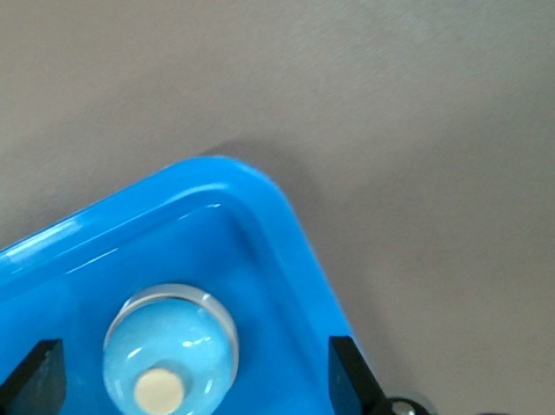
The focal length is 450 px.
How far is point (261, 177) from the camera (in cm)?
18.3
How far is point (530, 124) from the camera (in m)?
0.207
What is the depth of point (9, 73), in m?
0.216
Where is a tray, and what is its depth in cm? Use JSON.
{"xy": [27, 274], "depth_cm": 19.5}
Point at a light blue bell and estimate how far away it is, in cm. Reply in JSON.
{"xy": [171, 358], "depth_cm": 19.0}
